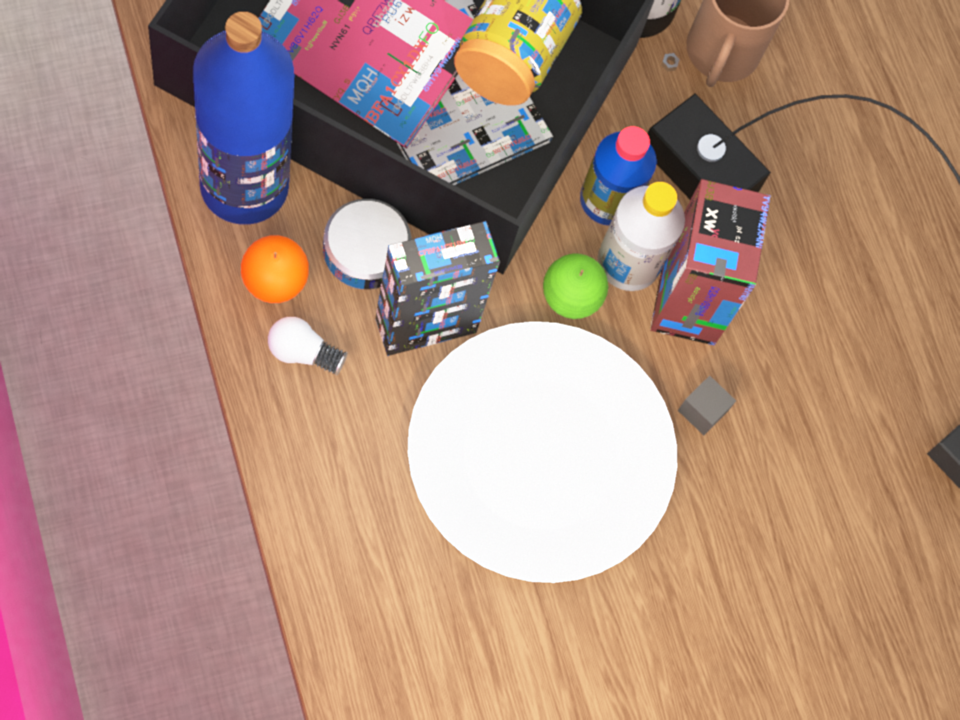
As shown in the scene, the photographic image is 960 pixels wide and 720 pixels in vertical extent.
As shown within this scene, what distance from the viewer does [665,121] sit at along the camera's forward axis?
1.891 meters

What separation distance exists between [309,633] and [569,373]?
35.6cm

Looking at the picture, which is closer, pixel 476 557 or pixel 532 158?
pixel 476 557

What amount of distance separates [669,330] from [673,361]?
0.102ft

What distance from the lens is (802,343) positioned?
188.2cm

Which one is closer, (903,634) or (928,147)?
(903,634)

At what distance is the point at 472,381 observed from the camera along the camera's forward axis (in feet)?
5.960

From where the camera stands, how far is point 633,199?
177.6 centimetres

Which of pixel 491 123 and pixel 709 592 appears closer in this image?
pixel 709 592

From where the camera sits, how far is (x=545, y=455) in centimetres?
180.7

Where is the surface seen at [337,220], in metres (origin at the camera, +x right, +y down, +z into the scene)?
(-0.138, -0.135, 1.830)

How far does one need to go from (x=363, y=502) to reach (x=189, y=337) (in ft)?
2.429

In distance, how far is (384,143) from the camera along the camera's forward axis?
189.9 cm

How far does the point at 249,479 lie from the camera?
5.807 feet

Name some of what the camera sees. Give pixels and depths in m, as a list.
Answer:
- jar (514,46): 1.769 m
- bottle (616,172): 1.807 m

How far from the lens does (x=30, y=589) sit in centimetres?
182.3

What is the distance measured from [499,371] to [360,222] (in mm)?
198

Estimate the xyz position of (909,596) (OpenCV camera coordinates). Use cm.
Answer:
(41.1, 22.6, 180.6)
